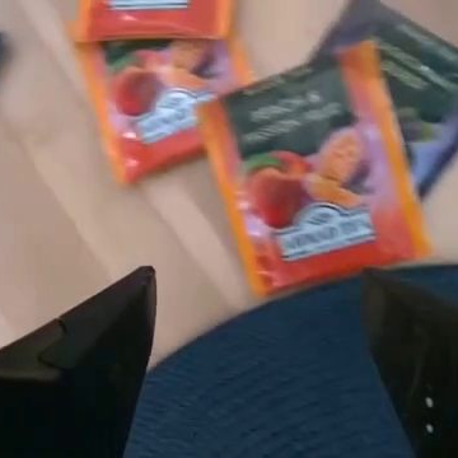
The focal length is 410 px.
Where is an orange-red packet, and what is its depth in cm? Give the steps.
Pixel: (303, 138)
Endpoints: (284, 73), (341, 275)
Size in pixels = √((341 - 284)² + (275 - 73)²) = 210 px
Actual size ≈ 7.5 cm
Depth = focal length × actual size / size in pixels = 410 × 7.5 / 210 = 14.6 cm
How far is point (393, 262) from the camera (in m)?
0.148
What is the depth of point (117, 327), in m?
0.080
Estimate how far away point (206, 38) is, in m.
0.159
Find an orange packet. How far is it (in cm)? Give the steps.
Pixel: (113, 19)
Endpoints: (78, 21), (230, 21)
Size in pixels = 230 - 78 = 152 px
Actual size ≈ 6.3 cm
Depth = focal length × actual size / size in pixels = 410 × 6.3 / 152 = 17.0 cm
